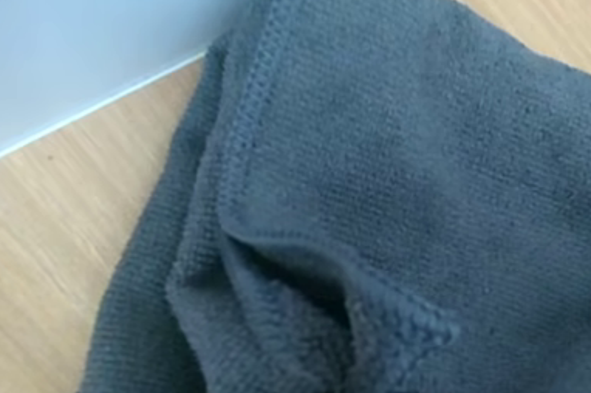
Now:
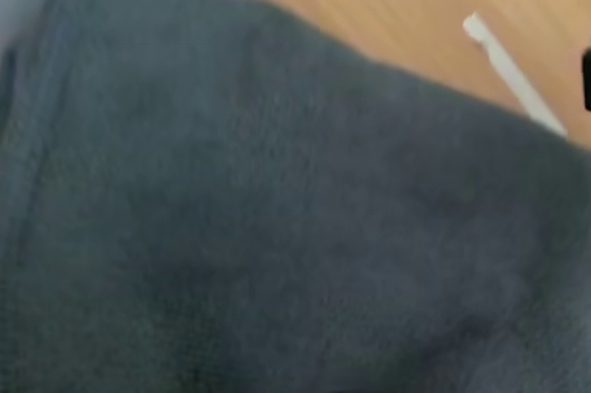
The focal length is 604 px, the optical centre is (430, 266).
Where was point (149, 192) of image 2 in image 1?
[341, 184]
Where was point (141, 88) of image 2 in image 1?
[336, 85]
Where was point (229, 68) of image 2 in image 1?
[413, 65]
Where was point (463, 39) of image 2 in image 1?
out of view
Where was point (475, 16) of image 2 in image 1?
out of view
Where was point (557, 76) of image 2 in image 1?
out of view
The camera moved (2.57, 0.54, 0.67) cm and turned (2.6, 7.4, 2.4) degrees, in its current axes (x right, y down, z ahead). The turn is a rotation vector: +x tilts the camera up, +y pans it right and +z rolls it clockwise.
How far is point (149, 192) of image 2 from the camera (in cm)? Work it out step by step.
Same point in image 1: (341, 184)
Lens distortion: small
With the camera's turn undone = (341, 184) rotated by (-2.6, -7.4, -2.4) degrees = (257, 215)
Parallax in x = 257 - 149 = 108 px
Pixels from centre = 257 - 430 = -173 px
Depth = (focal length × move right - pixels from centre × move ahead) / parallax = (604 × 2.57 - (-173) × 0.67) / 108 = (1552.28 - (-115.91)) / 108 = 1668.19 / 108 = 15.4 cm
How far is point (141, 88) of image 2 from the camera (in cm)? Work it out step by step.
Same point in image 1: (336, 85)
Lens distortion: small
With the camera's turn undone = (336, 85) rotated by (-2.6, -7.4, -2.4) degrees = (249, 115)
Parallax in x = 249 - 141 = 108 px
Pixels from centre = 249 - 430 = -181 px
Depth = (focal length × move right - pixels from centre × move ahead) / parallax = (604 × 2.57 - (-181) × 0.67) / 108 = (1552.28 - (-121.27)) / 108 = 1673.55 / 108 = 15.5 cm
